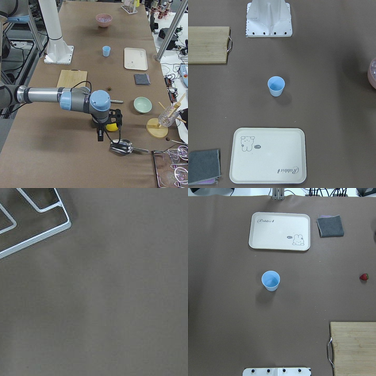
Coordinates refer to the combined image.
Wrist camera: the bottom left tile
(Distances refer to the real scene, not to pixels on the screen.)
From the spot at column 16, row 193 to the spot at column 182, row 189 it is 8 inches.
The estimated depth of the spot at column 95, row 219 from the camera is 17 inches.
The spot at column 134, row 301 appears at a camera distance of 16 inches.
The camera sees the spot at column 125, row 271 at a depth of 16 inches.
